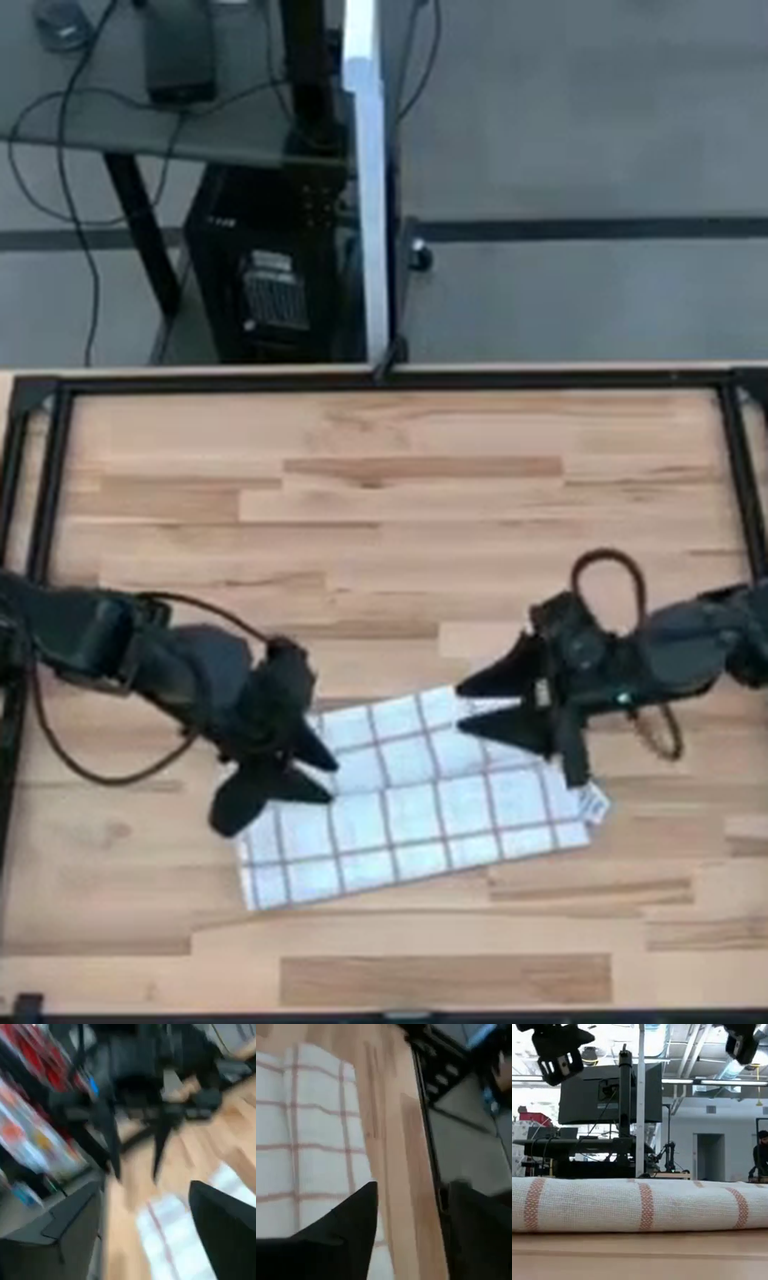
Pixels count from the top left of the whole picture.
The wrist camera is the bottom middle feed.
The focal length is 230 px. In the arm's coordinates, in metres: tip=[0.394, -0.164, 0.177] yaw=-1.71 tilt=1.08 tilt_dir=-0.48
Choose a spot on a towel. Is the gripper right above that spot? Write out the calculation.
Towel: pixel (258, 1146)
Going straight down, the gripper lands at: (312, 1261)
Error right in the image: about -0.083 m
Error up in the image: about 0.105 m
Image right, in the arm's axes = (cos(yaw), sin(yaw)) = (cos(-1.71), sin(-1.71)) = (-0.139, -0.990)
Image up, in the arm's axes = (-sin(yaw), cos(yaw)) = (0.990, -0.139)
Move = error right * image right + error up * image up = -0.083 * (-0.139, -0.990) + 0.105 * (0.990, -0.139) = (0.115, 0.068) m
Goal = tip + move = (0.394, -0.164) + (0.115, 0.068) = (0.509, -0.096) m
Distance to move = sqrt(0.115^2 + 0.068^2) = 0.134 m
Lined up (within 0.02 m)? 0.134 >= 0.02, so no
